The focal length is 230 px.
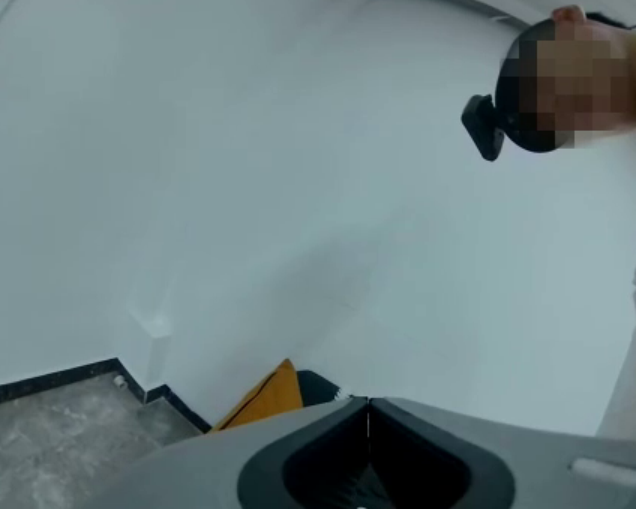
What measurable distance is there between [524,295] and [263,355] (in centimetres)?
104.4

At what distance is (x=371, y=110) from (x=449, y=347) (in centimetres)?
100.3

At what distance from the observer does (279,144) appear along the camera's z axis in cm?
96.3

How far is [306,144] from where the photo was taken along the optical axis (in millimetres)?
930

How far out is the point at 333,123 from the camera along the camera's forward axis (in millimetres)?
916

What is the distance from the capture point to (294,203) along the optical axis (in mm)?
902

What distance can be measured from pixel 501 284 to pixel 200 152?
4.505 ft

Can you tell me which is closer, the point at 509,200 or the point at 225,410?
the point at 509,200

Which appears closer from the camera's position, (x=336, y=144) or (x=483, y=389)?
(x=483, y=389)

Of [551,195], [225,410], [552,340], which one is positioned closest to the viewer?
[552,340]

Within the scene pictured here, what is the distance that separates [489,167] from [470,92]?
402 mm

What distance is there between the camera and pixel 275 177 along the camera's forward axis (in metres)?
0.942

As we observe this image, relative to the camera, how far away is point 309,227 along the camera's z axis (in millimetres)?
871

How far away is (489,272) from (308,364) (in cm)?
76.2

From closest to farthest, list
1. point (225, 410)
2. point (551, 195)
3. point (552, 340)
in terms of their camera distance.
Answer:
point (552, 340), point (551, 195), point (225, 410)

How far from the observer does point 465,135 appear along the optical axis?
76.5 centimetres

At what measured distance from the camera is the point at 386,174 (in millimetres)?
824

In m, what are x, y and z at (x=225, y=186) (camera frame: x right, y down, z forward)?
(-0.408, -0.299, 1.001)

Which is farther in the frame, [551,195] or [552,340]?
[551,195]

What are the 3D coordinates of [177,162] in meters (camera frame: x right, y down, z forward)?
(-0.642, -0.422, 0.980)

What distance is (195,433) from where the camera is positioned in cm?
91.6

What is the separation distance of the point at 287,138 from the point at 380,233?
574 mm

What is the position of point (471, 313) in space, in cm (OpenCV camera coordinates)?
(54.0, 19.8, 66.4)
